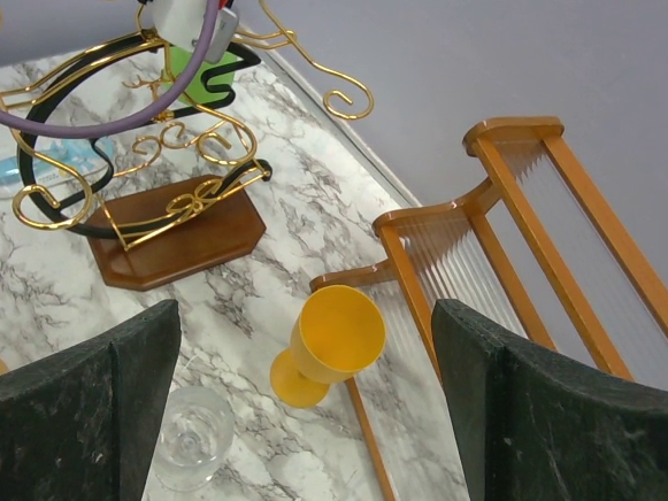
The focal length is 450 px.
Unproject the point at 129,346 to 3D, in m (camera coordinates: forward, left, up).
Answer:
(0.107, 0.049, -0.023)

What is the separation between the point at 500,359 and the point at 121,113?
2.353ft

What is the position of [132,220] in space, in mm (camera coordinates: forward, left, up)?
(569, 256, 39)

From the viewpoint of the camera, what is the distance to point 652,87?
454 millimetres

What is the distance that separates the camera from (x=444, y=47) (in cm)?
60.4

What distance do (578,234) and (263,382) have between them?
368mm

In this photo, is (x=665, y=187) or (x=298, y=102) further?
(x=298, y=102)

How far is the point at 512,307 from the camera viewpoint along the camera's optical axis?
499 mm

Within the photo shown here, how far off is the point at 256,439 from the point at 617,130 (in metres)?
0.522

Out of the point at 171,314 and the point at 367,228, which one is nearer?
the point at 171,314

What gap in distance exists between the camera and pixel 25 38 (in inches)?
26.99

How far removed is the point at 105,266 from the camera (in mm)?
537

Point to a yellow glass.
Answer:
(337, 336)

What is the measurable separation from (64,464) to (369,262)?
59.1cm

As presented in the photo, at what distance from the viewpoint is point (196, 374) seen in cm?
51.5

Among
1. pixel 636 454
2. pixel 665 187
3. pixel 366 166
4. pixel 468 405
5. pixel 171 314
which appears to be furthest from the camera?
pixel 366 166

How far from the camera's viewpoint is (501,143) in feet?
1.356

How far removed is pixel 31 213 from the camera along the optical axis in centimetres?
55.6

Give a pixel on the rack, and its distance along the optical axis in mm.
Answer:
[176,146], 656 mm
